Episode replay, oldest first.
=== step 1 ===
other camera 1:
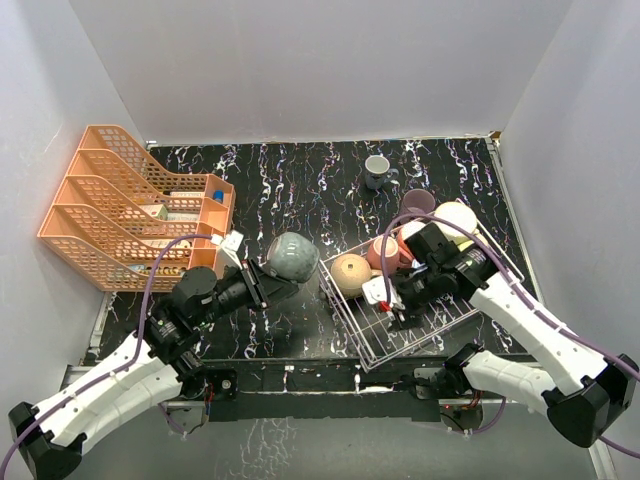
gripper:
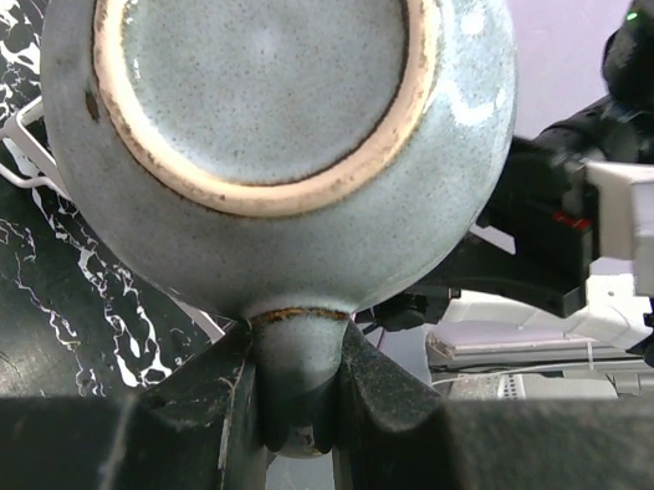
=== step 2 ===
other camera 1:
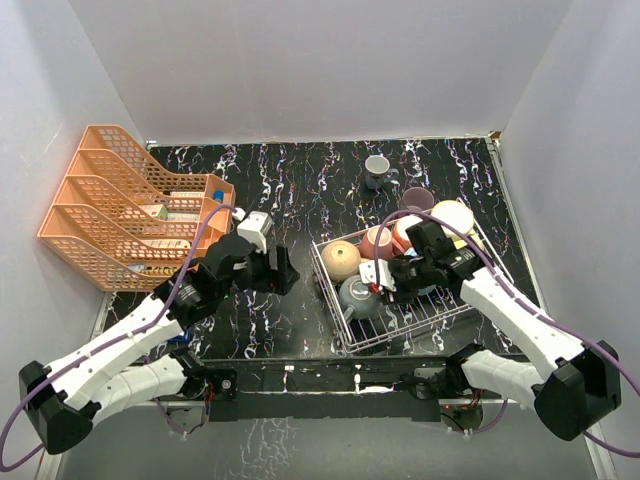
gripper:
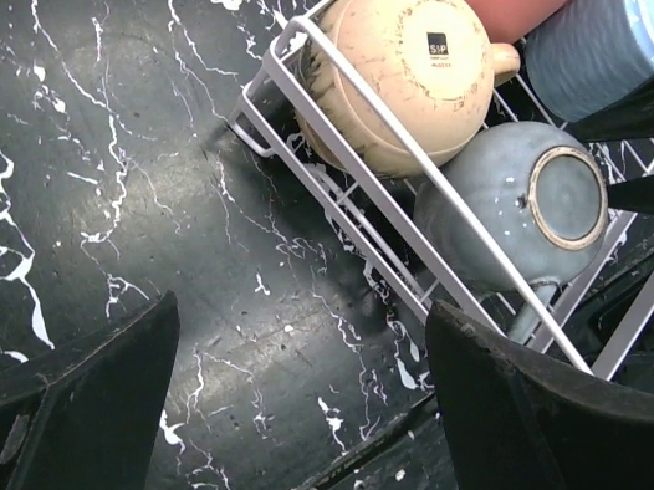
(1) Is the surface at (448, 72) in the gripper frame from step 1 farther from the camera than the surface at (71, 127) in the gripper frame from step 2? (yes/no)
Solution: no
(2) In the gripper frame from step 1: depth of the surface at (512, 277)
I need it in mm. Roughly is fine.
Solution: 297
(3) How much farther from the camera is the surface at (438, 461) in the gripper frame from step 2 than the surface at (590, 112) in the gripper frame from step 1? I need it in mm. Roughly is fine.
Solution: 60
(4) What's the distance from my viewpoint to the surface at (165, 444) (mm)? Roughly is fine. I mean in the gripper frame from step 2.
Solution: 289
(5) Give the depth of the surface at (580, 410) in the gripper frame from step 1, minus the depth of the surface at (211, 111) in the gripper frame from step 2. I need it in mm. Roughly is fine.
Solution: -282
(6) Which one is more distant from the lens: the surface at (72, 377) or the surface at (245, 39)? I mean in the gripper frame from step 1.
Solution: surface at (72, 377)
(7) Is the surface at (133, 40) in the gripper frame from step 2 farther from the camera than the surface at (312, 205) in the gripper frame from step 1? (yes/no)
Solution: yes
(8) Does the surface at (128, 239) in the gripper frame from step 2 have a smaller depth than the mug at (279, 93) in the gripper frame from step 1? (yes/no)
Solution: no
